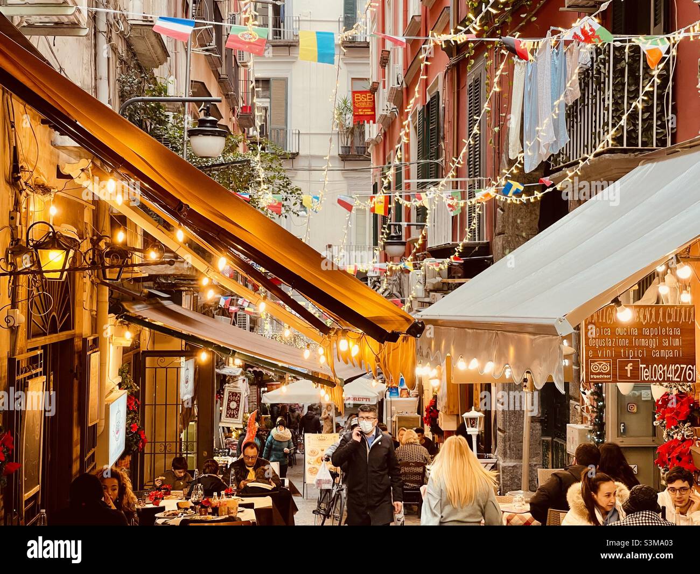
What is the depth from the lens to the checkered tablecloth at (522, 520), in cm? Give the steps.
Opposite edges: (504, 524), (540, 522)
Actual size across the line of sight ≈ 36.0 cm
Apparent size = sqrt((540 - 504)^2 + (524 - 522)^2) = 36 px
Focal length ≈ 840 px
Distance from the camera = focal length * actual size / apparent size = 840 * 36.0 / 36 = 840.0 cm
